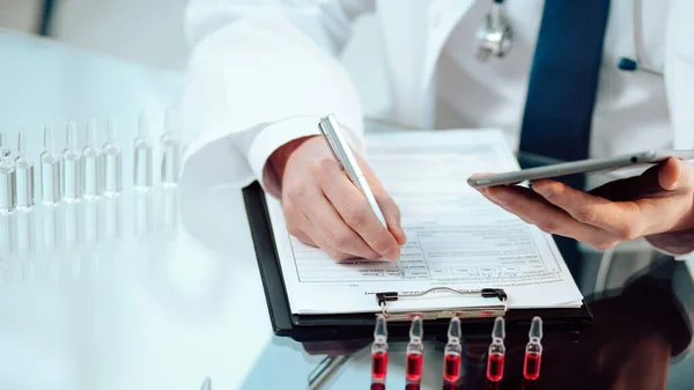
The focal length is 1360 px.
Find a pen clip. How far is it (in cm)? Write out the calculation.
Position in the image: (330, 141)
Opposite edges: (320, 118), (341, 169)
Size in the image = sqrt((341 - 320)^2 + (169 - 118)^2) = 55 px
True size ≈ 4.1 cm
Distance from the camera = focal length * true size / size in the image = 1360 * 4.1 / 55 = 101.4 cm
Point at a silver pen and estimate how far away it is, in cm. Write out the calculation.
Position in the image: (349, 163)
Opposite edges: (324, 117), (403, 272)
Size in the image = sqrt((403 - 324)^2 + (272 - 117)^2) = 174 px
True size ≈ 12.9 cm
Distance from the camera = focal length * true size / size in the image = 1360 * 12.9 / 174 = 100.8 cm
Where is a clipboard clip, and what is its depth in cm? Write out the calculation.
Position in the image: (456, 313)
Opposite edges: (376, 300), (507, 299)
Size in the image = sqrt((507 - 376)^2 + (300 - 299)^2) = 131 px
True size ≈ 9.4 cm
Distance from the camera = focal length * true size / size in the image = 1360 * 9.4 / 131 = 97.6 cm
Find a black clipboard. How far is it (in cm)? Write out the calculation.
Position in the image: (368, 321)
Opposite edges: (260, 276), (583, 328)
Size in the image = sqrt((583 - 260)^2 + (328 - 276)^2) = 327 px
True size ≈ 23.6 cm
Distance from the camera = focal length * true size / size in the image = 1360 * 23.6 / 327 = 98.2 cm
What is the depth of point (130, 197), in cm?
118.8
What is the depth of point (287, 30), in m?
1.278
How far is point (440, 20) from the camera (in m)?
1.309
